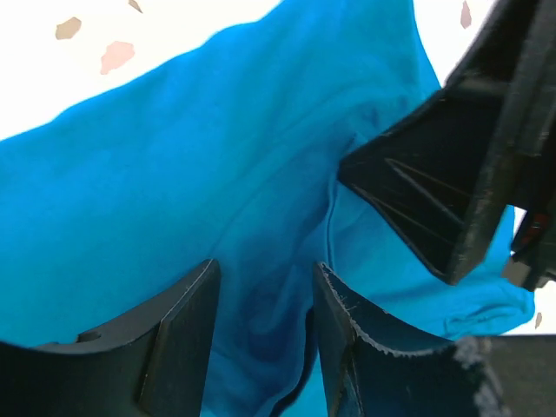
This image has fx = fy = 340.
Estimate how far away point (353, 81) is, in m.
0.198
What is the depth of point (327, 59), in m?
0.193
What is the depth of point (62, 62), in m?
0.145
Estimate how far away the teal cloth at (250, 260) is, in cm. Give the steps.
Actual size ≈ 16.8 cm
Opposite edges: (177, 57), (295, 385)
Apparent size = sqrt((295 - 177)^2 + (385 - 57)^2) = 349 px
Depth = focal length * actual size / apparent size = 340 * 16.8 / 349 = 16.4 cm
